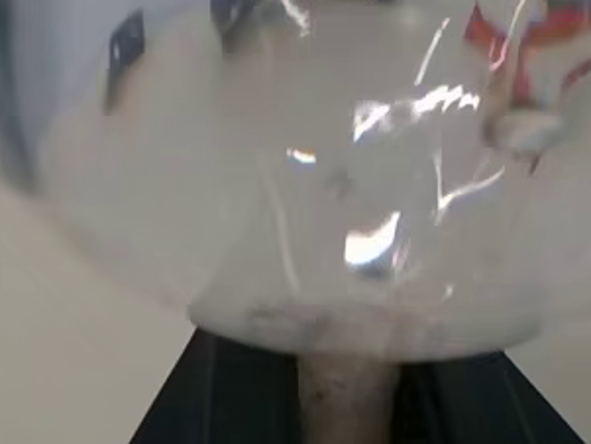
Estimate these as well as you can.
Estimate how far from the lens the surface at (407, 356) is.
~2.8 in.

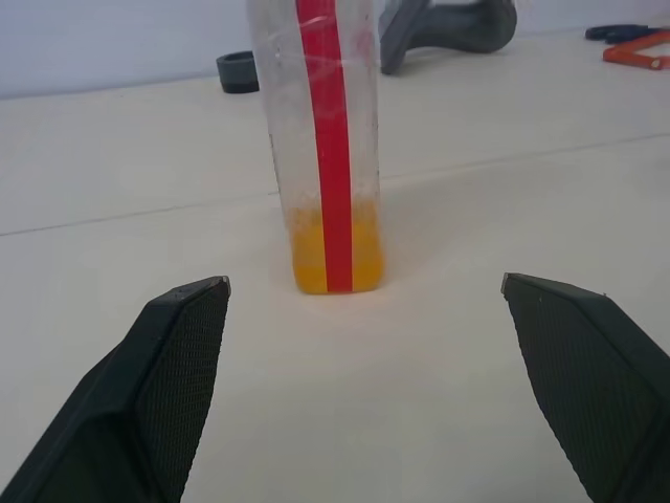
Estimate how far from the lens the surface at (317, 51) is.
~5.7 in.

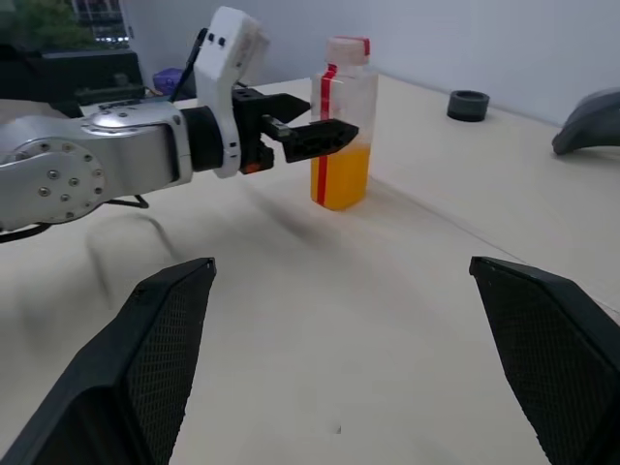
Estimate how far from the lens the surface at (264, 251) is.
~13.4 in.

